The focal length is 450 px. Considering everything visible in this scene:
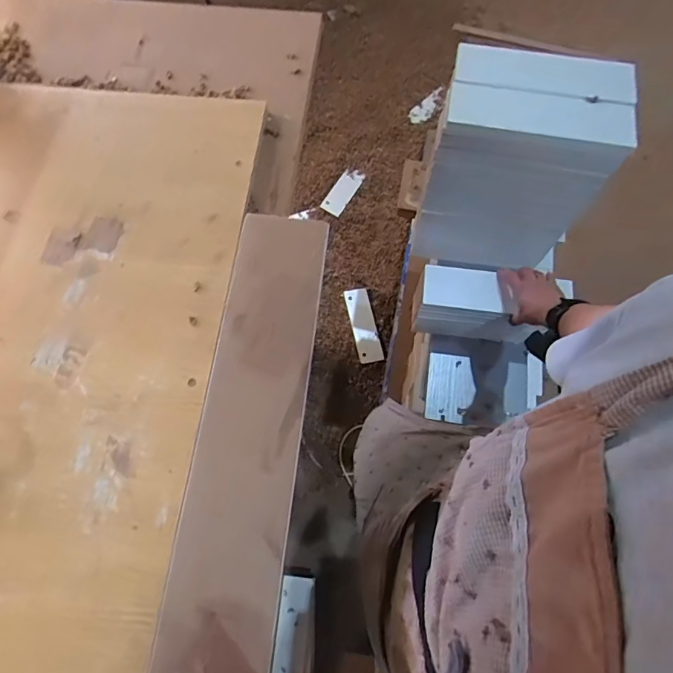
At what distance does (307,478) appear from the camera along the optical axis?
147.2 centimetres

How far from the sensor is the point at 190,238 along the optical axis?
1.671 feet

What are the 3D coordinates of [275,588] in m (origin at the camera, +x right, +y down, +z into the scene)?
(-0.053, 0.219, 0.392)

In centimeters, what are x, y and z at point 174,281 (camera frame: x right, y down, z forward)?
(-17.6, -5.9, 49.1)

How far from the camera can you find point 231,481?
41.5 centimetres

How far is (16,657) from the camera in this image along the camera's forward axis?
0.370 metres

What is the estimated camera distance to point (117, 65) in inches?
25.08

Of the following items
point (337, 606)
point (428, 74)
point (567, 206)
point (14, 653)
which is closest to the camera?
point (14, 653)

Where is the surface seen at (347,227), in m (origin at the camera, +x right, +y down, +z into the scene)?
(0.043, -0.435, 1.801)

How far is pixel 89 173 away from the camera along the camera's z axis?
0.538 metres

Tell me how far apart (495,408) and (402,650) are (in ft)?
1.925

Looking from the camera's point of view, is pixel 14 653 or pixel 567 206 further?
pixel 567 206

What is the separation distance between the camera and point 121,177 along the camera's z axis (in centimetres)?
53.3

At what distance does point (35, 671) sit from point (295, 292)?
15.57 inches

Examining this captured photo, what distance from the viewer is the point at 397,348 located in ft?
4.856

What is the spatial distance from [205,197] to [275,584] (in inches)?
16.39

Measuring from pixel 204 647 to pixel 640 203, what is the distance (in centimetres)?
169.4

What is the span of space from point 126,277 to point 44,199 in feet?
0.502

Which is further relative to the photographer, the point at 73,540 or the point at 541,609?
the point at 73,540

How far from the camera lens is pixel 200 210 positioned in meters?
0.524

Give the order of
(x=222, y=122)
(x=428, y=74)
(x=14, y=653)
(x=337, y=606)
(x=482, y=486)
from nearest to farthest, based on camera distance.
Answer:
(x=482, y=486), (x=14, y=653), (x=222, y=122), (x=337, y=606), (x=428, y=74)

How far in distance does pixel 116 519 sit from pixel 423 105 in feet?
7.066

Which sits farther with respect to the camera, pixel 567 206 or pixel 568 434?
pixel 567 206
